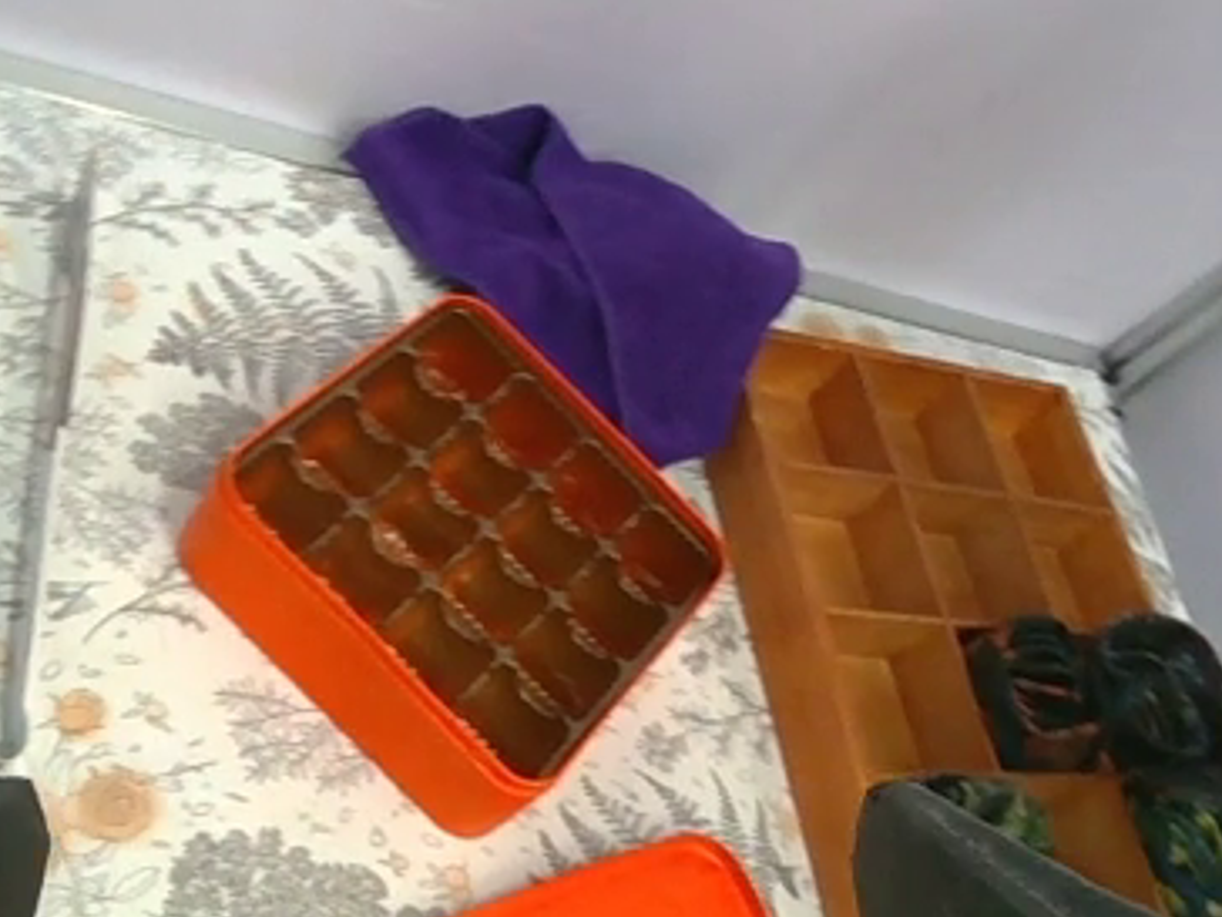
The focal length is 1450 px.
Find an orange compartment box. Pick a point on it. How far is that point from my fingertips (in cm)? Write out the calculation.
Where the fingertips would meet: at (449, 806), depth ≈ 14.9 cm
Orange compartment box: at (448, 549), depth ≈ 62.9 cm
Ahead = object depth − fingertip depth = 62.9 − 14.9 = 48.0 cm
Right of the fingertips ≈ -0.7 cm
Down from the fingertips ≈ -5.1 cm
Distance = √(ahead² + right² + down²) = √(48.0² + (-0.7)² + (-5.1)²) = 48.3 cm
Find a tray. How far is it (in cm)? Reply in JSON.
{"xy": [921, 525], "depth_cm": 81.3}
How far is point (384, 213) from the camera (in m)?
0.750
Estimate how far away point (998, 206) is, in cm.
89.4
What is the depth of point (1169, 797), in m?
0.723
